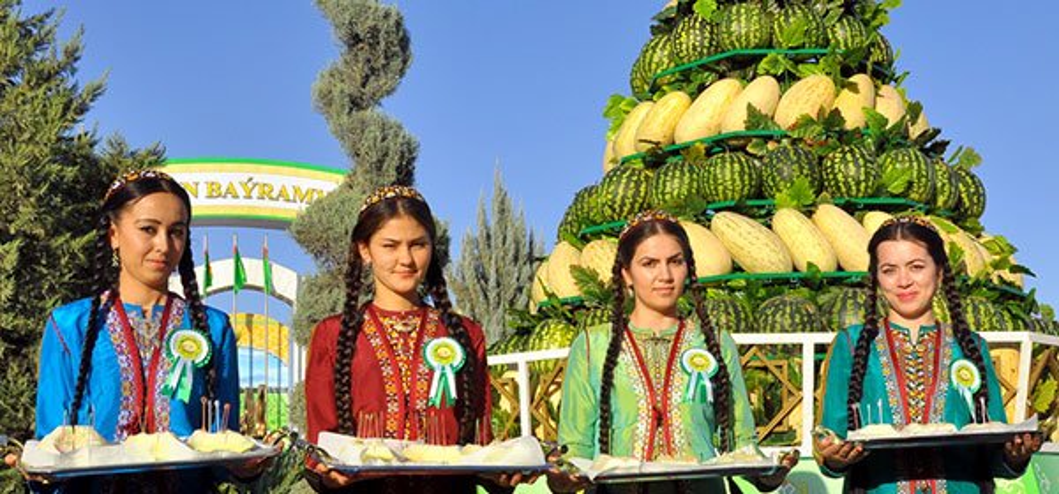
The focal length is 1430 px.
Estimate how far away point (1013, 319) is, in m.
9.895
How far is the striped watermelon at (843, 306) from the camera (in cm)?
918.8
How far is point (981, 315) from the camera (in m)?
9.484
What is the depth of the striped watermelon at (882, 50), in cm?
1140.6
